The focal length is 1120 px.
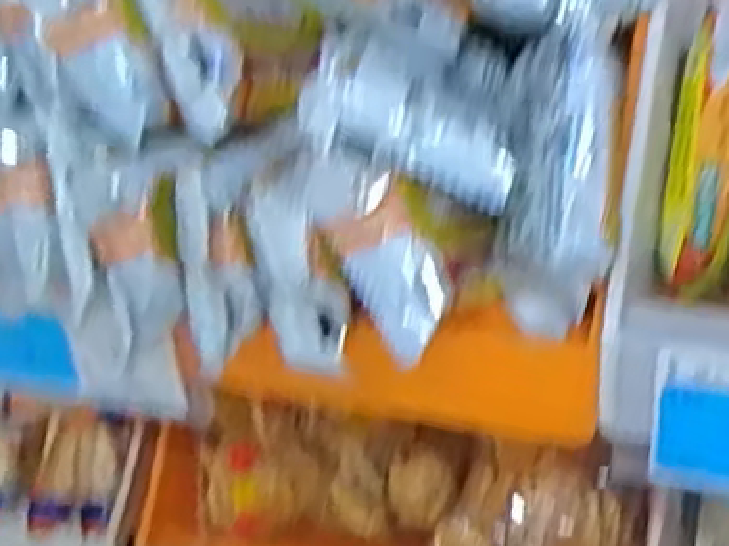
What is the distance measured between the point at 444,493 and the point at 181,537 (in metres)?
0.116

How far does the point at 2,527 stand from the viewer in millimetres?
523

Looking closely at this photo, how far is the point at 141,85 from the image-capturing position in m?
0.302

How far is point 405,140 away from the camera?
26.4cm

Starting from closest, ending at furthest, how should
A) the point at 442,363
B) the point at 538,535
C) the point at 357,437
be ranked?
the point at 442,363, the point at 538,535, the point at 357,437

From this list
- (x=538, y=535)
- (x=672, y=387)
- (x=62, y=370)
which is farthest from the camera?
(x=538, y=535)

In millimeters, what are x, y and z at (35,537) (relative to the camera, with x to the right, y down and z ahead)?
(-138, 113, 510)

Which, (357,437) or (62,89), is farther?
(357,437)

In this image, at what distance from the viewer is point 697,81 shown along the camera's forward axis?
0.309 m

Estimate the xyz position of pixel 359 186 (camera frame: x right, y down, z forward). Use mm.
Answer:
(-1, -21, 273)

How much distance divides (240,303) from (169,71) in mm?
64

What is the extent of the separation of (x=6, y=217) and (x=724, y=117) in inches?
7.79

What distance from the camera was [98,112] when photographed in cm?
30.3

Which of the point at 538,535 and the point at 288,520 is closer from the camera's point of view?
the point at 538,535

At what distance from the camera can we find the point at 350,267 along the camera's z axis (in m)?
0.267

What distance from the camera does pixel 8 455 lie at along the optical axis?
52.5 centimetres

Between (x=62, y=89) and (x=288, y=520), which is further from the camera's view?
(x=288, y=520)

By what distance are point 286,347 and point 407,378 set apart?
0.033 metres

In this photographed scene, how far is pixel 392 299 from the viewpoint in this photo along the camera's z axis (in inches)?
10.49

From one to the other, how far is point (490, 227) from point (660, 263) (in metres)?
0.053

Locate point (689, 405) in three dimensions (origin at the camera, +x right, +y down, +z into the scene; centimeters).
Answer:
(8.0, 3.3, 27.0)

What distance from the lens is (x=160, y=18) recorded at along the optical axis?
298 mm

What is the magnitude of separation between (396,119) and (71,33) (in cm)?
9.4
